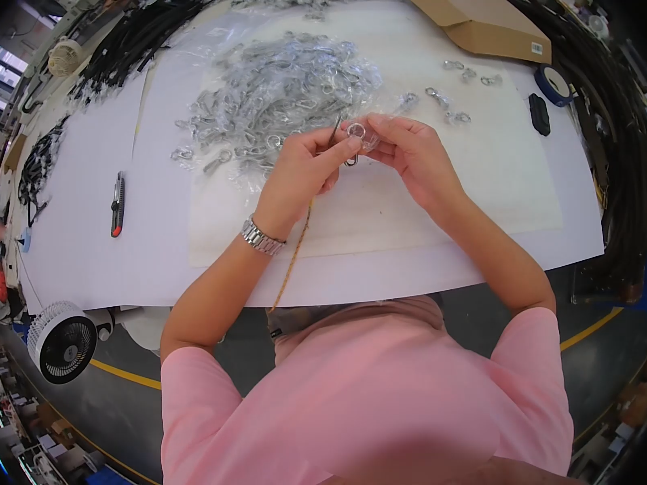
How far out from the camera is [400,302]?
0.481 metres

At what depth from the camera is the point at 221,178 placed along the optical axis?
0.386 metres

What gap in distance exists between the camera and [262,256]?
0.302 m

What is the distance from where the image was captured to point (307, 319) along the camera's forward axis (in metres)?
0.498

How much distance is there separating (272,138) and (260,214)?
15.5 centimetres

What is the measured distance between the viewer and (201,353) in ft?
0.949

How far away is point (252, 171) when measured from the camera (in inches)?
14.31

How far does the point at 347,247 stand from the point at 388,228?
0.067 m

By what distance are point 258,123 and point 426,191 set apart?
10.80 inches

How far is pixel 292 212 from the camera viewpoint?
27.7 centimetres

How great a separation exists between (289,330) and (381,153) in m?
0.391

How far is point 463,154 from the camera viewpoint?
1.166 ft

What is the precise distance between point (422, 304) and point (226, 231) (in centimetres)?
41.9

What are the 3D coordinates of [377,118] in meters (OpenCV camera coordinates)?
(0.066, -0.150, 0.270)

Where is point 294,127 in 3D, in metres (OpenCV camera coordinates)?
(-0.044, -0.176, 0.349)

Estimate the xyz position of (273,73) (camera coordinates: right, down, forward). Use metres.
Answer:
(-0.078, -0.275, 0.329)

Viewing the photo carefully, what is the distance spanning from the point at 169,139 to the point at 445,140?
0.534 m

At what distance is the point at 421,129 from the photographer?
0.878 feet
